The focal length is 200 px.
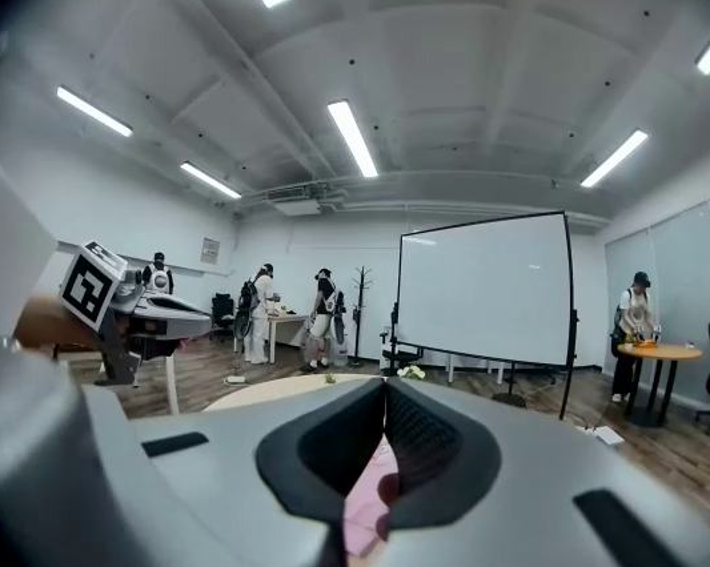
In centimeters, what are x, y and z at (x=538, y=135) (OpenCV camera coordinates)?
(247.3, -215.3, 169.4)

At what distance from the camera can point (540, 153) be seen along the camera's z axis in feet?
6.47

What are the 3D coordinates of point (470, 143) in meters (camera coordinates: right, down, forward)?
(1.656, -2.144, 2.316)

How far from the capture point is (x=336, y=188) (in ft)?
11.28

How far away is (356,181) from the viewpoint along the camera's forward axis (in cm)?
335.8

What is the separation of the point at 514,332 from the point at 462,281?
44.9 cm

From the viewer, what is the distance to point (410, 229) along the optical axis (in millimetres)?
3448

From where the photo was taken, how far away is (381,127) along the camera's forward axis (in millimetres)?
2402

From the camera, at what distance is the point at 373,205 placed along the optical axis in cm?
323.9

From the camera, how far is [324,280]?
309.9 centimetres

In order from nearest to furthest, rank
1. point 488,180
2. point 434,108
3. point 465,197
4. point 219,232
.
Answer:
1. point 434,108
2. point 488,180
3. point 465,197
4. point 219,232

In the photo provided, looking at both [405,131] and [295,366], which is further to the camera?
[295,366]

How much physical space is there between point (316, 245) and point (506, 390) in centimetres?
412.4

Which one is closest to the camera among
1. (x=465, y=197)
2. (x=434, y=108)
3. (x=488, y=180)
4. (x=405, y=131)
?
(x=434, y=108)

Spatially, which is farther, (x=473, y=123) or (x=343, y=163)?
(x=343, y=163)

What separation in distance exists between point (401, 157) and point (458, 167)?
3.356 feet

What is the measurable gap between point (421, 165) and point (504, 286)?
297.8 cm

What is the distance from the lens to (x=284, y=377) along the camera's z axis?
2.60 metres

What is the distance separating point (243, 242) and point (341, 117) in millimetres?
4247

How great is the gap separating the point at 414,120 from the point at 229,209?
466.8cm

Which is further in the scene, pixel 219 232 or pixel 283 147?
pixel 219 232

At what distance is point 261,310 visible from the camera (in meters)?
3.12

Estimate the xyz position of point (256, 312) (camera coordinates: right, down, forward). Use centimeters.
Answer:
(-158.3, 44.8, 308.8)
